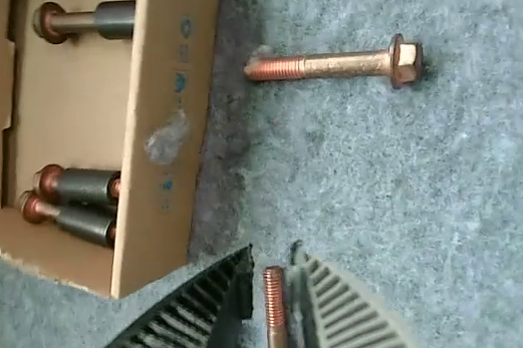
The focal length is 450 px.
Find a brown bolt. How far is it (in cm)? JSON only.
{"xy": [400, 61], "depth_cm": 16.9}
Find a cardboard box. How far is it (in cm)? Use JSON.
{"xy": [91, 96], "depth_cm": 24.7}
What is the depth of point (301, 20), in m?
0.196
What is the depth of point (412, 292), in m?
0.189
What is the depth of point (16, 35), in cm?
26.5
